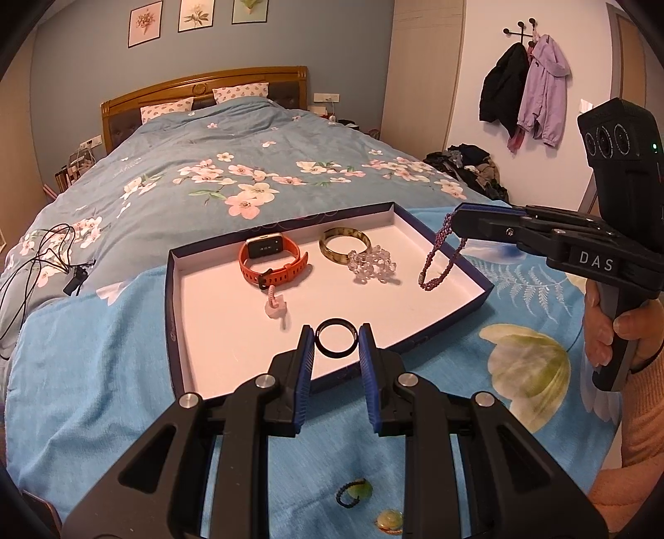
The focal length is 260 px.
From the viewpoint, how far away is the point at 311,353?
10.2cm

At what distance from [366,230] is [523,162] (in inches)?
61.75

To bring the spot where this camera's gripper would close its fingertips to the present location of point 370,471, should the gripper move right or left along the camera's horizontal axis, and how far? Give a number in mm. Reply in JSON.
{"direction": "right", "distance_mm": 24}

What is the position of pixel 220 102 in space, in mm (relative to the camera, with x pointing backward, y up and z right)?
(-1466, 1226, -847)

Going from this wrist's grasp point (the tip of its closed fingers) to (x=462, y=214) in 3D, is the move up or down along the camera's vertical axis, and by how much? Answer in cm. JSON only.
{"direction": "up", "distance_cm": 6.8}

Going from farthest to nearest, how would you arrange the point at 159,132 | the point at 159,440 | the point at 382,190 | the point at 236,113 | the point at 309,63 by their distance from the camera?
1. the point at 309,63
2. the point at 236,113
3. the point at 159,132
4. the point at 382,190
5. the point at 159,440

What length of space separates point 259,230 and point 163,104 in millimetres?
1958

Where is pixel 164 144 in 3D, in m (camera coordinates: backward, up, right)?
(-0.916, 0.591, -0.819)

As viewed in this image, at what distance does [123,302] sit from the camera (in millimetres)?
200

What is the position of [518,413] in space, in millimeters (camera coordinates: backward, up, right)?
(-152, -128, 161)

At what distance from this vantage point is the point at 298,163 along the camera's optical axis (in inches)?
32.37

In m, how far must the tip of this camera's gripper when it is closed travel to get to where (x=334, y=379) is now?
0.055

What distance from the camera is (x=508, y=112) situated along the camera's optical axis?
1041 mm

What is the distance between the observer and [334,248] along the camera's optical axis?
303mm

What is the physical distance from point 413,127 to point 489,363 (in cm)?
233.8

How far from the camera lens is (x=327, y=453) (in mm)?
138

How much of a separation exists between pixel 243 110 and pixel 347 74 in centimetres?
114.4

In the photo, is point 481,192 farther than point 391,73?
No

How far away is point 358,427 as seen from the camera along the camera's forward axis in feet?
0.506

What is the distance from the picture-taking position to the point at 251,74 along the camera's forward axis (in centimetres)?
152.9

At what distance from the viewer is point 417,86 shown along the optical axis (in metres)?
1.753

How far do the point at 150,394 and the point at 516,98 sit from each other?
1.815m

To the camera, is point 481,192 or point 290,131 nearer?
point 290,131

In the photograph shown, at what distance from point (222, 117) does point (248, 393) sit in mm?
1813

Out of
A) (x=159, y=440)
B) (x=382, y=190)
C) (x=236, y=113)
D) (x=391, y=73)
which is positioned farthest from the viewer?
(x=391, y=73)

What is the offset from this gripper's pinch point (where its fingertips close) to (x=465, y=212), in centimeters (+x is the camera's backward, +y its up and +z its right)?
(-1.0, 6.8, 8.1)

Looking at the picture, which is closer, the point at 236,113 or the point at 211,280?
the point at 211,280
